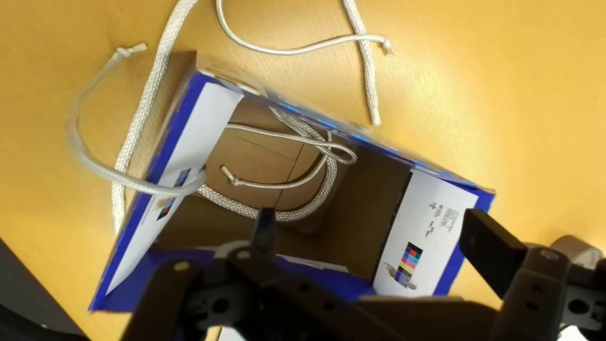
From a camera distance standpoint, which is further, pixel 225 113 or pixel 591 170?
pixel 591 170

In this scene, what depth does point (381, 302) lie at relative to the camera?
9.5cm

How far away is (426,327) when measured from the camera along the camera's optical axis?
8.6 cm

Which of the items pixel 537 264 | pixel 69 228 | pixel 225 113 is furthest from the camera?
pixel 69 228

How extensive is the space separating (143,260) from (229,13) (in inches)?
10.69

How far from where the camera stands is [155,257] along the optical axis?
10.92 inches

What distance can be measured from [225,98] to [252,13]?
21.2cm

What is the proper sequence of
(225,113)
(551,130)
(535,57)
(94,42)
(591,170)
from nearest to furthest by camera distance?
(225,113)
(94,42)
(535,57)
(551,130)
(591,170)

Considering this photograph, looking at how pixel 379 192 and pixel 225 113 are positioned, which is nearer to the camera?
pixel 225 113

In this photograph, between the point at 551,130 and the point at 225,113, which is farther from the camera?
the point at 551,130

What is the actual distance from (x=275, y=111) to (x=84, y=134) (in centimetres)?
21.5

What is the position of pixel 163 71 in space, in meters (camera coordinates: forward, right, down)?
(0.382, -0.155, -0.111)

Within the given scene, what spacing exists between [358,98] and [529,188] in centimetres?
36.1

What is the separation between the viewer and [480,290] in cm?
64.5

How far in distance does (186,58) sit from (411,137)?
1.035 feet

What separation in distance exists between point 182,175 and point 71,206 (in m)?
0.26

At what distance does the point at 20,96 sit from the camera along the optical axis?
1.171 feet

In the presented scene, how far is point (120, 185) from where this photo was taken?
0.41 meters

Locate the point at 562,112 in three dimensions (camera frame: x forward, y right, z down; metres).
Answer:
(0.556, 0.413, -0.095)

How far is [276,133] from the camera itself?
17.30 inches

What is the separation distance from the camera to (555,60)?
517 millimetres

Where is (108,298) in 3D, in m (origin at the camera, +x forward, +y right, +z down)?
(0.228, -0.128, 0.082)

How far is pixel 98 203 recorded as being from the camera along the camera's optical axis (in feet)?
1.35
